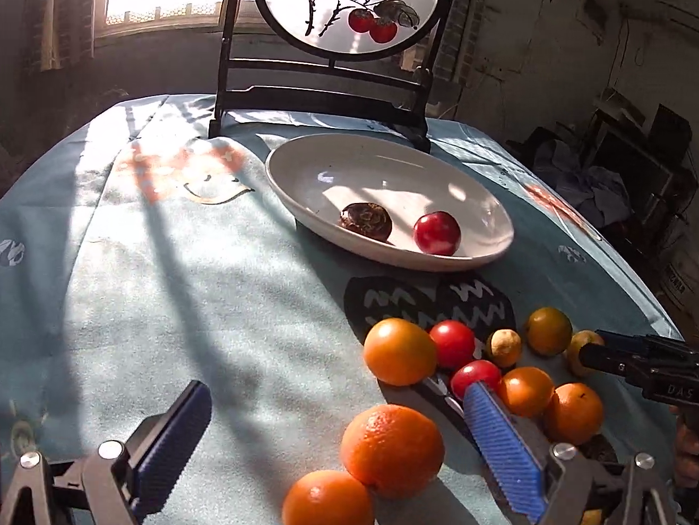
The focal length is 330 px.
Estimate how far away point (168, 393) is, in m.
0.15
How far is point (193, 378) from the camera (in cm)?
16.2
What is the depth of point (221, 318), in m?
0.19
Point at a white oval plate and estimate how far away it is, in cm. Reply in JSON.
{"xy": [323, 173], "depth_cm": 35.3}
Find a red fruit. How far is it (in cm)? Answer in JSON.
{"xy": [435, 233], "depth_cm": 24.9}
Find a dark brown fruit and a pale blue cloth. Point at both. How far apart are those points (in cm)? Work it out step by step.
Dark brown fruit: pixel (370, 221), depth ≈ 25.2 cm
Pale blue cloth: pixel (75, 329), depth ≈ 15.7 cm
Offset in the image plane ≈ 20.7 cm
Depth offset = 25.2 − 15.7 = 9.5 cm
Straight-line distance = √(offset in the image plane² + depth offset²) = √(20.7² + 9.5²) = 22.8 cm
